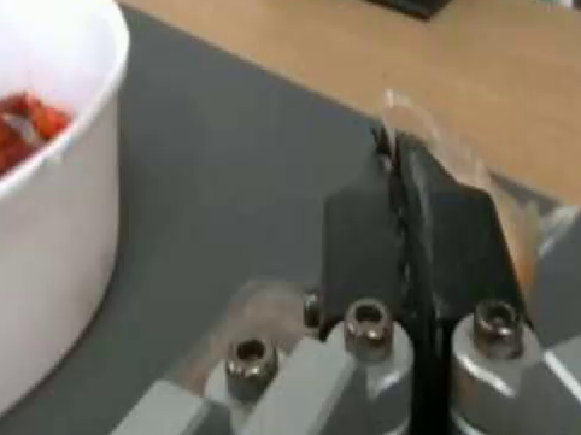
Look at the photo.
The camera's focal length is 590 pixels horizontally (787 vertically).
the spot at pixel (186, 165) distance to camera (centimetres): 39
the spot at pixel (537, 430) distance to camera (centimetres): 8
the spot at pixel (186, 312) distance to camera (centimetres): 30
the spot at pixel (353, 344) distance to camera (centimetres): 10
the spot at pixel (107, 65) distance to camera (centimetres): 32
